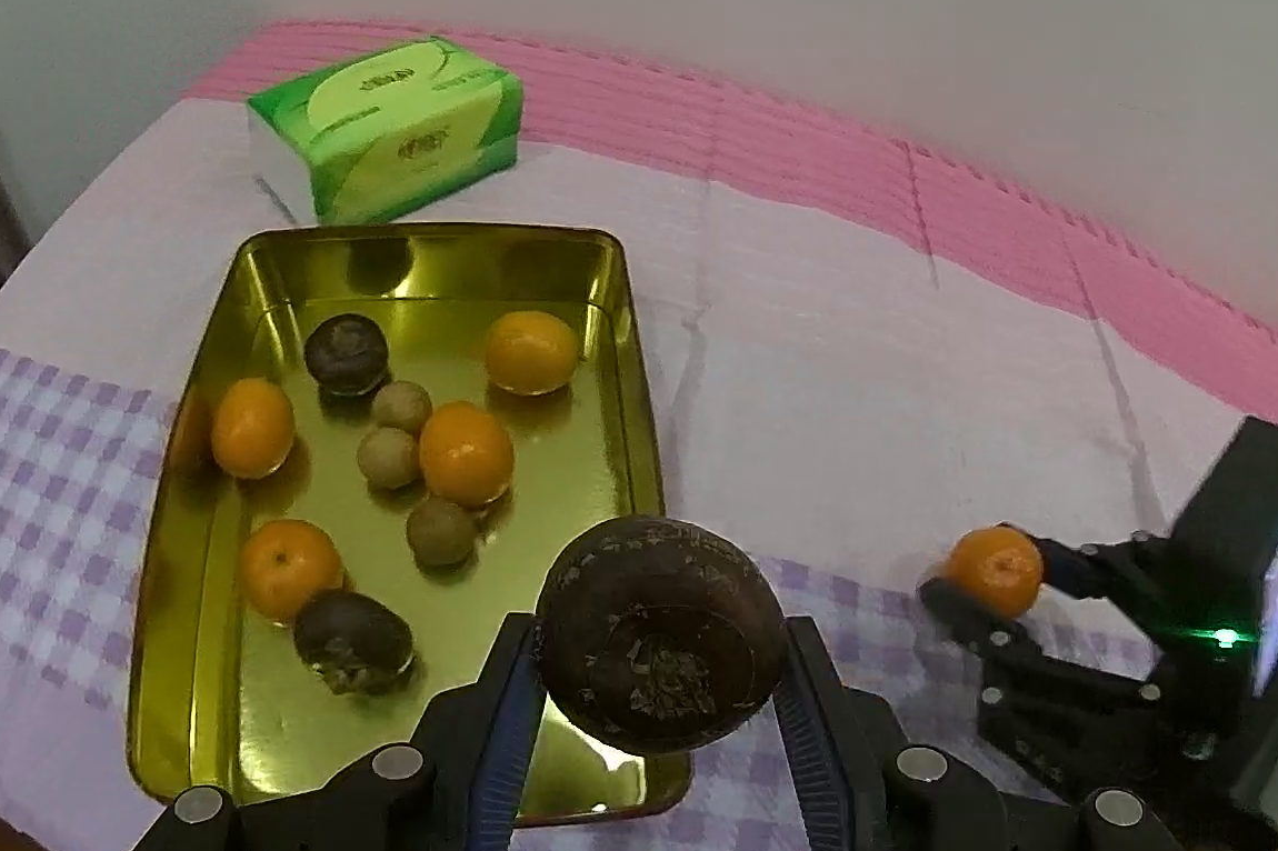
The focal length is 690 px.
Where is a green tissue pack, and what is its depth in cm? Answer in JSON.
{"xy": [390, 128], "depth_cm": 29.7}
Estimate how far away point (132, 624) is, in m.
0.207
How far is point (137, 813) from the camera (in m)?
0.172
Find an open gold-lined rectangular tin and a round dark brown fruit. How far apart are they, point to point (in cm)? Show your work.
Open gold-lined rectangular tin: pixel (210, 503), depth ≈ 22.9 cm
Round dark brown fruit: pixel (662, 650), depth ≈ 10.2 cm
Difference in the image plane ≈ 17.7 cm
Depth difference = 22.9 - 10.2 = 12.7 cm
Distance = sqrt(difference in the image plane^2 + depth difference^2) = sqrt(17.7^2 + 12.7^2) = 21.8 cm
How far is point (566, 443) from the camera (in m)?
0.288
